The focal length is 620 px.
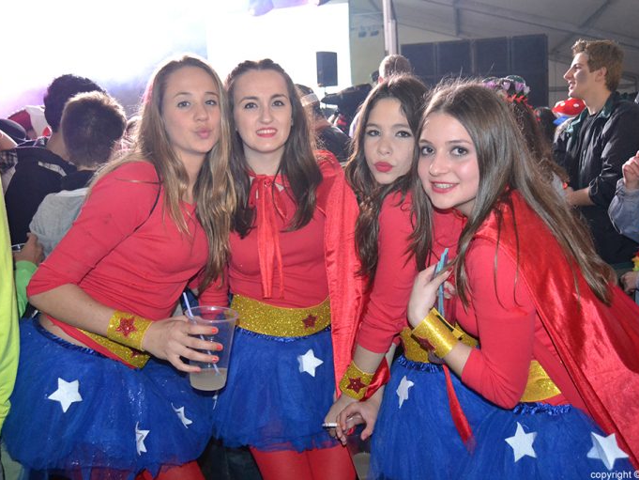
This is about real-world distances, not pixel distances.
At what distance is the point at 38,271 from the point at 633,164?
337 cm

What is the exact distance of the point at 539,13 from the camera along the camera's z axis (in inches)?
550

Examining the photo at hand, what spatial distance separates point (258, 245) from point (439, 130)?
951 mm

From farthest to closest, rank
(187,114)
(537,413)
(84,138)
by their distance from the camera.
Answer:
1. (84,138)
2. (187,114)
3. (537,413)

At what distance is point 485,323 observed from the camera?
5.83 ft

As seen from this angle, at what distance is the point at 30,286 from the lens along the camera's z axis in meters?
2.12

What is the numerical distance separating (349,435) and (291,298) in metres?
0.61

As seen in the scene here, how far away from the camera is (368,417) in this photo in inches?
93.5

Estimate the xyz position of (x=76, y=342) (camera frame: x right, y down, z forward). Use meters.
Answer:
(-0.88, 0.37, 2.25)

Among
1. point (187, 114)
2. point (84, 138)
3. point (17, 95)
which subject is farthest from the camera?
point (17, 95)

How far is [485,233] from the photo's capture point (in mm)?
1796

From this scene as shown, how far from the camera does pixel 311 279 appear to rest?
2669 millimetres

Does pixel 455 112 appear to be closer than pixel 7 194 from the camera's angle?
Yes

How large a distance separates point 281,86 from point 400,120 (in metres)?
0.59

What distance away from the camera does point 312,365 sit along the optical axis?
2.58m

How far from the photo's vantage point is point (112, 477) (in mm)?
2159

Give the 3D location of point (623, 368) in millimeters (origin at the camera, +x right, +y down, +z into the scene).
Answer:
(867, 367, 1745)

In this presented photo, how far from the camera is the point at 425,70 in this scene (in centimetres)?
905

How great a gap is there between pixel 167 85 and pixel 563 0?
1253 centimetres

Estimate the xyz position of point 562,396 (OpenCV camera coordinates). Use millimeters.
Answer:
(750, 484, 1893)

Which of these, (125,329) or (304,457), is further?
(304,457)

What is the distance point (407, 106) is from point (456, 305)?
903 millimetres

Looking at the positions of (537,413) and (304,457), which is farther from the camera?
(304,457)
